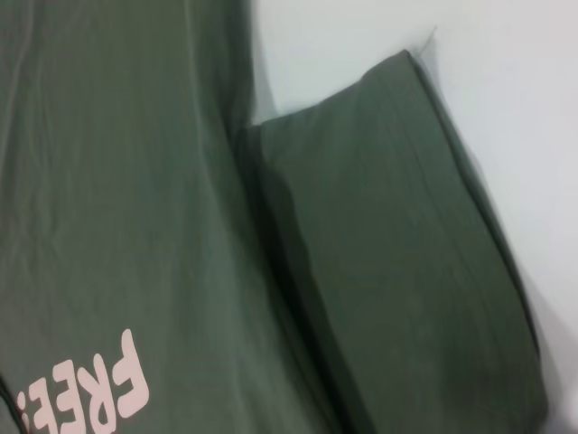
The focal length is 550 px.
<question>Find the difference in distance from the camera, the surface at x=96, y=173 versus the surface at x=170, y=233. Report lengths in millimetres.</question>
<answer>about 53 millimeters</answer>
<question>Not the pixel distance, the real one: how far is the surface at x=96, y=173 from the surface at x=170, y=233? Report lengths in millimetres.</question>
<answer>about 89 millimeters</answer>
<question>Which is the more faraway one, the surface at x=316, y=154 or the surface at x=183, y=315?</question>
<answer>the surface at x=183, y=315</answer>
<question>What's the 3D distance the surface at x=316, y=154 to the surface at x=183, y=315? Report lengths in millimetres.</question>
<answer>about 122 millimeters</answer>
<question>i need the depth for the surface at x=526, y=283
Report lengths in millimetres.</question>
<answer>about 186 millimeters</answer>
